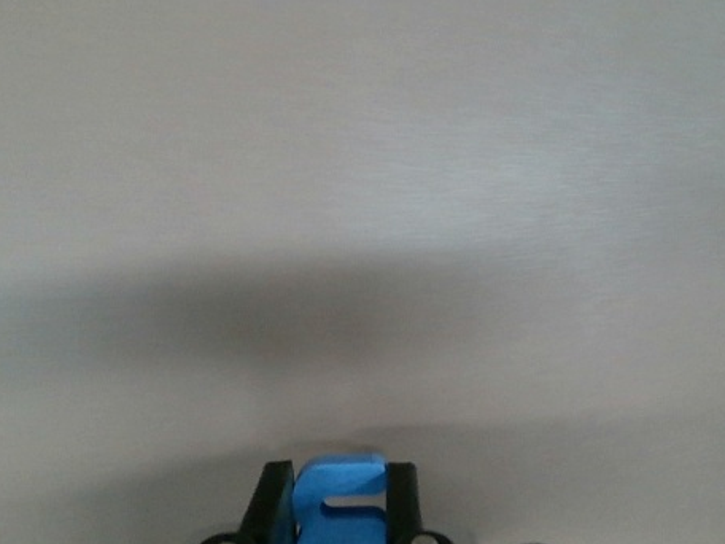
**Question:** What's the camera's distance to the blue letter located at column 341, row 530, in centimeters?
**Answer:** 15.2

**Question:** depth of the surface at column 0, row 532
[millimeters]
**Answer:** 176

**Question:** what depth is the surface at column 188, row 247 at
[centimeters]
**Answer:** 17.2

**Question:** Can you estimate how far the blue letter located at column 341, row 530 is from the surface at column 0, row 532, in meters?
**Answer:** 0.101

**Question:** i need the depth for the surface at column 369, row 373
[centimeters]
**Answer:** 17.1

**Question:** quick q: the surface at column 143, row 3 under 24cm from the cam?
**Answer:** Yes.

